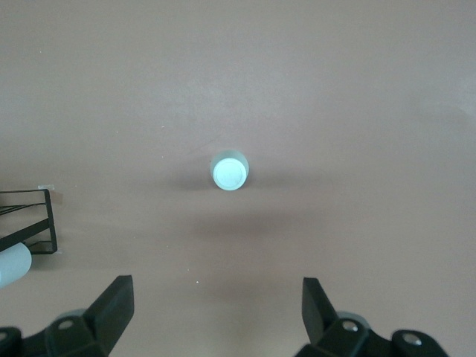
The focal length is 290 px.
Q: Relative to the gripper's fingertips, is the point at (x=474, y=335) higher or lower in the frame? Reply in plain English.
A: In the frame, the point at (x=474, y=335) appears lower than the gripper's fingertips.
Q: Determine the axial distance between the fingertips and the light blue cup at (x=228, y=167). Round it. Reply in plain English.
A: 33 centimetres ahead.
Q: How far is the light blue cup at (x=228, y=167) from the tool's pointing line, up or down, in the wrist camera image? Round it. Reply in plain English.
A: Estimate: 4 centimetres up.
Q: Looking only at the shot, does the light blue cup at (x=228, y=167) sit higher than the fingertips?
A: Yes.
